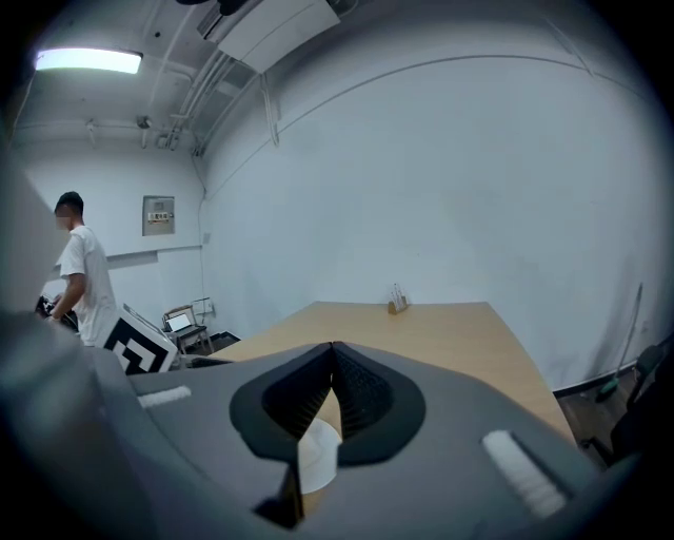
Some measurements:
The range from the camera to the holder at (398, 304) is 672 millimeters.
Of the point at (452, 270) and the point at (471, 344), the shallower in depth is the point at (471, 344).
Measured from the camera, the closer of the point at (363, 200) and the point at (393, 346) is the point at (393, 346).
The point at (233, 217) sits 1396 millimeters from the camera.
